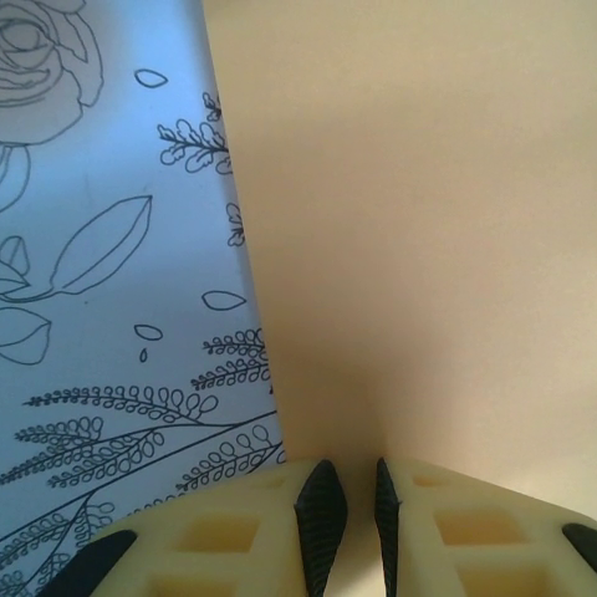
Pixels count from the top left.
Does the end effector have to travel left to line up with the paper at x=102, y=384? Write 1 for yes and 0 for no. 1
